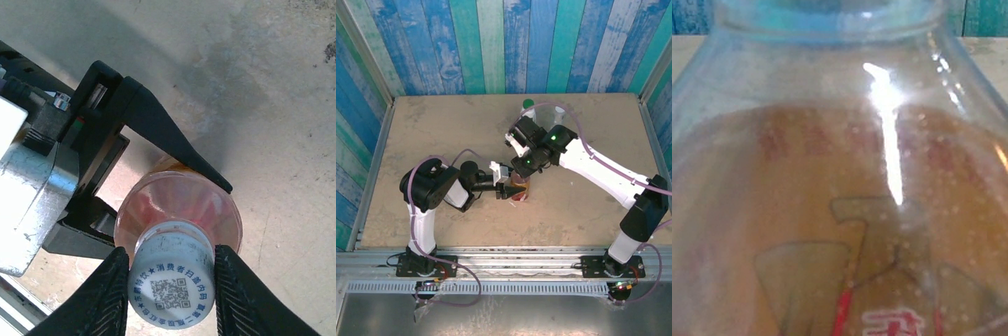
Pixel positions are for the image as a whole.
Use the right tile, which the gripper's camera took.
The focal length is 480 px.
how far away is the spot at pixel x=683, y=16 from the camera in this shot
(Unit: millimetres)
663
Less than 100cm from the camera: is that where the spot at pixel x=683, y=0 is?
yes
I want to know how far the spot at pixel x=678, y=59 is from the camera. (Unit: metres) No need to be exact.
0.53
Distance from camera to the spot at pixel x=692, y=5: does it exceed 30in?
no
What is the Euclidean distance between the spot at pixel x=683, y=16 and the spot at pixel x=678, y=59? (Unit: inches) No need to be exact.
7
